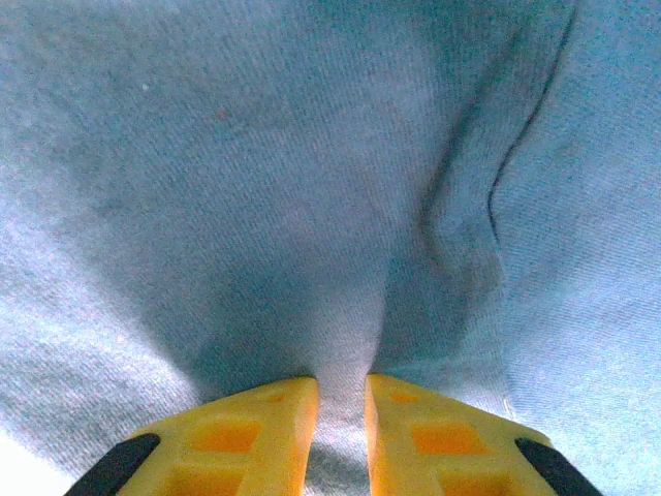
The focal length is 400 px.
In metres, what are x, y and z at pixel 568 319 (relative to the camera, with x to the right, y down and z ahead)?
(0.053, 0.016, 0.089)

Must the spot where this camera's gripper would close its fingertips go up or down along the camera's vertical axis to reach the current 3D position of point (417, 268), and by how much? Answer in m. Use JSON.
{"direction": "up", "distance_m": 0.030}

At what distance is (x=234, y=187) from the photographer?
64 mm

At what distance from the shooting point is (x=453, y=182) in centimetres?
6.9

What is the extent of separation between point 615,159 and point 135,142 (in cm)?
8.3

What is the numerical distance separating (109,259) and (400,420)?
0.058 metres

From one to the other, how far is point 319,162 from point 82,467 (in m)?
0.086

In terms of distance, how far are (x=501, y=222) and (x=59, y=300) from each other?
8.2cm

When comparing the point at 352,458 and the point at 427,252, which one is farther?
the point at 352,458

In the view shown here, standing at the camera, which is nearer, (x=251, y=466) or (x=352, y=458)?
(x=251, y=466)

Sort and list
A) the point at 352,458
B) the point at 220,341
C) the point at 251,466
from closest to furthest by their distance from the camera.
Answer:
1. the point at 251,466
2. the point at 220,341
3. the point at 352,458

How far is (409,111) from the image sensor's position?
6.3cm

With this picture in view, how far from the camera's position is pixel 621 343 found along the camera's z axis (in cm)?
9.4

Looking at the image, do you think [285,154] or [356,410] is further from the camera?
[356,410]

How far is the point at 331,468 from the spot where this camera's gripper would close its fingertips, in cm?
2.2

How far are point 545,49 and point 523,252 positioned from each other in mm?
36

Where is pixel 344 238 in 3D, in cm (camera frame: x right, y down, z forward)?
(0.2, -0.2, 7.1)

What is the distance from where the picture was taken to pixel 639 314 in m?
0.091

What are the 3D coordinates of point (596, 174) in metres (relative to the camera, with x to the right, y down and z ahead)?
(0.049, -0.014, 0.074)

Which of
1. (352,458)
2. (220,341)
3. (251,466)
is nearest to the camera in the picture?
(251,466)

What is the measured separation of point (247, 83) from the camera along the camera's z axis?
57mm

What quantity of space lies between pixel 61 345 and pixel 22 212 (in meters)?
0.028

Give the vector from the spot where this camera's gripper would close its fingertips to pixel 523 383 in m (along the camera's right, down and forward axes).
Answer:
(0.044, -0.002, 0.000)

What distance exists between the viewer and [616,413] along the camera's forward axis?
106 mm

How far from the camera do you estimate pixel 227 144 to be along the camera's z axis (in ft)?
0.201

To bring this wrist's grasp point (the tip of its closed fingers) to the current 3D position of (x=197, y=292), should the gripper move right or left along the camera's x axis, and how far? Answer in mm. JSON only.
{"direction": "left", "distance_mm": 25}

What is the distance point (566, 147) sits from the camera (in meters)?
0.070
